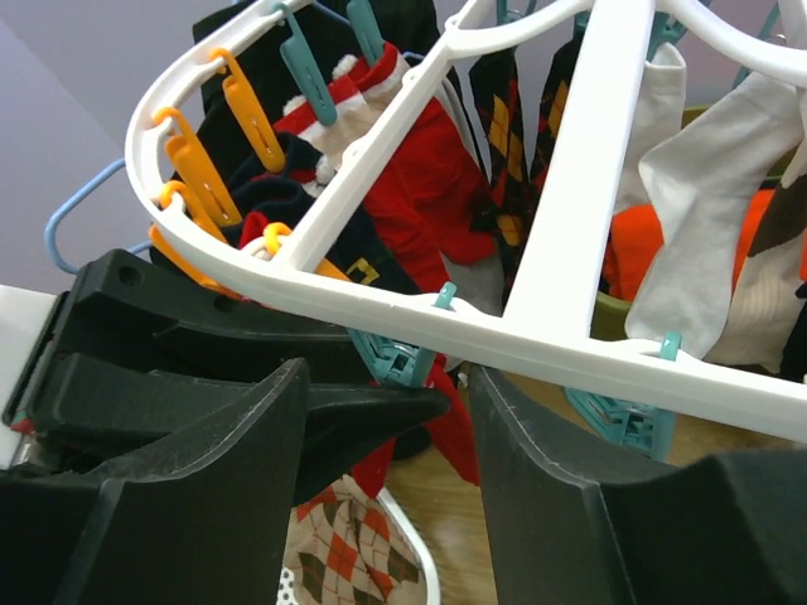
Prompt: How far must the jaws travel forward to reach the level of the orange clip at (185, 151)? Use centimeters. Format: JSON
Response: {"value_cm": 13.7}

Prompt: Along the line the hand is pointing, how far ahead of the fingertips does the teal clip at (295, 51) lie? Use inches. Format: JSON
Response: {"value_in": 10.1}

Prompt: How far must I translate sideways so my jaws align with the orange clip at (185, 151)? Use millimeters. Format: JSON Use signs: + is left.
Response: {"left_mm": 104}

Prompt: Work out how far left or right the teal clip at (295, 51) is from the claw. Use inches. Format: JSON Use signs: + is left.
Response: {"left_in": 2.6}

